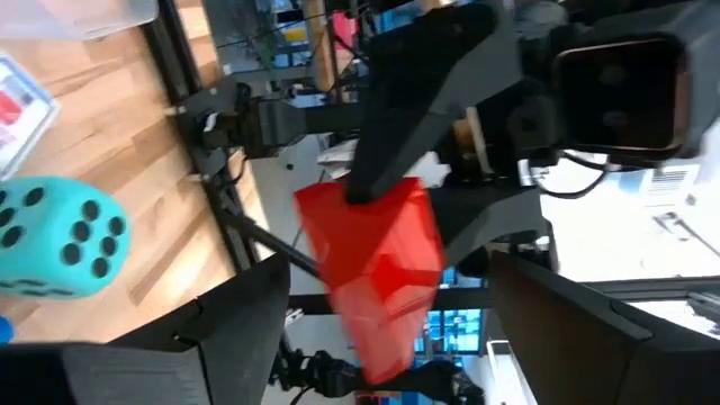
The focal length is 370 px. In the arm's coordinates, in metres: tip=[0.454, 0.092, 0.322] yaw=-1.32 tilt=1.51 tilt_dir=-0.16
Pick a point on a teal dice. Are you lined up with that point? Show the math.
Teal dice: at (63, 221)
Where the gripper would land, going straight down: (396, 269)
Error right in the image ~ 0.064 m (measured parallel to the ground, though from here the point appears left of the landing spot)
Error up in the image ~ 0.120 m
Image right, in the arm's axes = (cos(yaw), sin(yaw)) = (cos(-1.32), sin(-1.32)) = (0.248, -0.969)
Image up, in the arm's axes = (-sin(yaw), cos(yaw)) = (0.969, 0.248)
Move = error right * image right + error up * image up = 0.064 * (0.248, -0.969) + 0.120 * (0.969, 0.248) = (0.132, -0.032) m
Goal = tip + move = (0.454, 0.092) + (0.132, -0.032) = (0.586, 0.060) m
Distance to move = sqrt(0.132**2 + (-0.032)**2) = 0.136 m
Lined up (within 0.02 m)? 0.136 >= 0.02, so no
